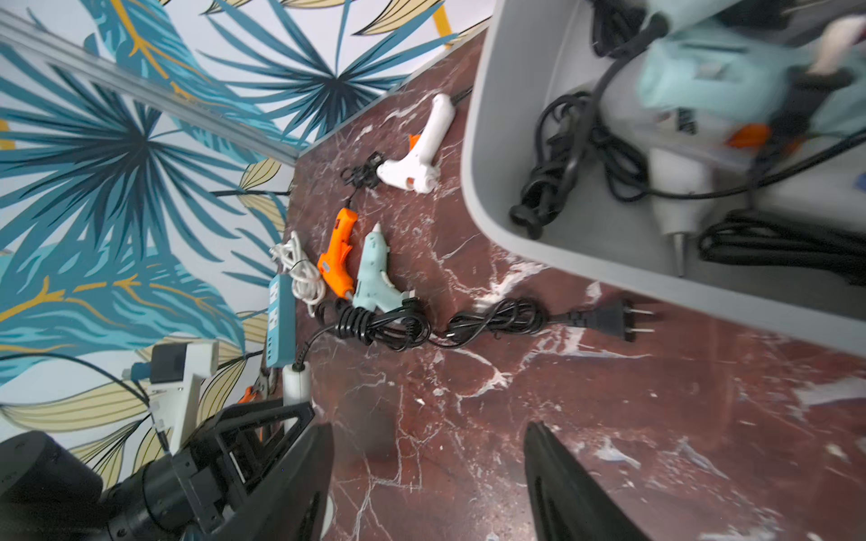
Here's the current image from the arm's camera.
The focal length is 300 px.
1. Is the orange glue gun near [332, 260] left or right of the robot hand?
My answer: left.
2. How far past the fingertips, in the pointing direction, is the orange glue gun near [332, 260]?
It's 36.2cm.
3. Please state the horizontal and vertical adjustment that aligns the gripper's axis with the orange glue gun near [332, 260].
Move 14.8cm to the left and 11.5cm down.
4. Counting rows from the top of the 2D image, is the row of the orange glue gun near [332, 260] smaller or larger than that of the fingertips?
The row number is smaller for the orange glue gun near [332, 260].
